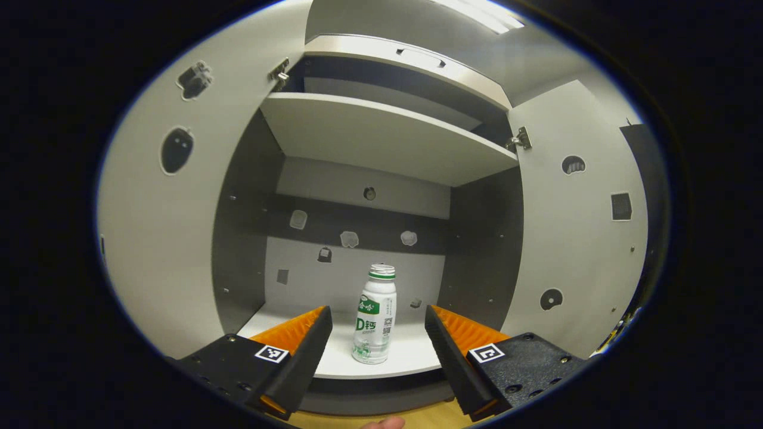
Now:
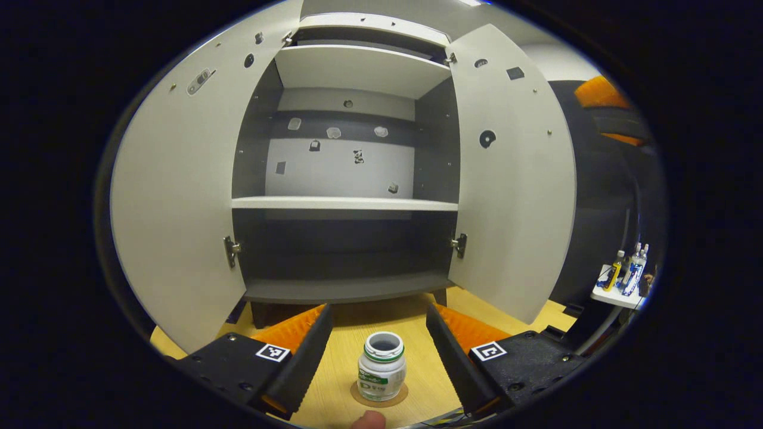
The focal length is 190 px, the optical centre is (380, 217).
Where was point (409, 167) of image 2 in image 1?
[436, 280]
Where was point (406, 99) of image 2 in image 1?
[442, 186]
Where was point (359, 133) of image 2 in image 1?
[381, 239]
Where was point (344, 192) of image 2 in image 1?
hidden
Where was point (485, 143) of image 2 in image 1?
[547, 304]
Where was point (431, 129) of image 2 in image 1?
[473, 242]
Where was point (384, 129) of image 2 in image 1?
[412, 235]
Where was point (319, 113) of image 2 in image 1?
[331, 206]
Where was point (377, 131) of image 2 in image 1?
[403, 237]
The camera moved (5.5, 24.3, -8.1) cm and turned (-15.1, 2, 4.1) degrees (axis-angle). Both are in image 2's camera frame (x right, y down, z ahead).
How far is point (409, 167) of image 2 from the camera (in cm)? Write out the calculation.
Match in image 1: (436, 280)
Lens distortion: too large to triangulate
Estimated depth ≈ 61.5 cm
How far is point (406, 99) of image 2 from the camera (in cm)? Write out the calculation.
Match in image 1: (442, 186)
Lens distortion: too large to triangulate
Estimated depth ≈ 57.5 cm
